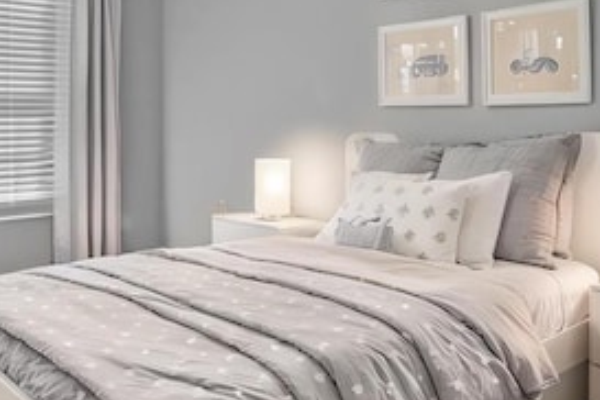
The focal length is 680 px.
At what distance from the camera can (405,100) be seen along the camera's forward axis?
3.47m

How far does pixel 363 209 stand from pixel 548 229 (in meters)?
0.67

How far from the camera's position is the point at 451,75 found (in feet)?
10.8

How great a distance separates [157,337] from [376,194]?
1410mm

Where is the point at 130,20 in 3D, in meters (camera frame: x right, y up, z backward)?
(-1.19, 1.26, -4.61)

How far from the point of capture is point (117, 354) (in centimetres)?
164

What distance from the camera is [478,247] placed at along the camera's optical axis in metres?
2.70

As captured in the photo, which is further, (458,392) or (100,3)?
(100,3)

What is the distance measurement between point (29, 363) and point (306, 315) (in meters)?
0.75

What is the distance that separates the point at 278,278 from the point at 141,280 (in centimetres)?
45

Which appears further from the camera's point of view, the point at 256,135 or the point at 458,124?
the point at 256,135

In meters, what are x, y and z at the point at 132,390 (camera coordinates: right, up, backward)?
(-0.36, -0.40, -1.48)

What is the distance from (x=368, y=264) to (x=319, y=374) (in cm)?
98

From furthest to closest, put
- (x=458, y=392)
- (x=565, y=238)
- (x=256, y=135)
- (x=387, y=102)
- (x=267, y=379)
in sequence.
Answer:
(x=256, y=135), (x=387, y=102), (x=565, y=238), (x=458, y=392), (x=267, y=379)

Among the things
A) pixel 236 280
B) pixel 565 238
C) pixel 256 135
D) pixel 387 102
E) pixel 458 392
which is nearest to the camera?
pixel 458 392

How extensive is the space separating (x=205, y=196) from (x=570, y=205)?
240 centimetres

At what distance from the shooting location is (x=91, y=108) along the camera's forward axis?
14.3 feet

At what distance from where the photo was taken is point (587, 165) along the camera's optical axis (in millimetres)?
2897

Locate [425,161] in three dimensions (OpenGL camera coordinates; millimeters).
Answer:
(527, 183, -3158)

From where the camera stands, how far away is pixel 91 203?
14.6ft

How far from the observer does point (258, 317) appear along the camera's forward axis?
1.92m

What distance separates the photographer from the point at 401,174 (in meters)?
3.12

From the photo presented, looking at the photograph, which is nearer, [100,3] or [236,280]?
[236,280]
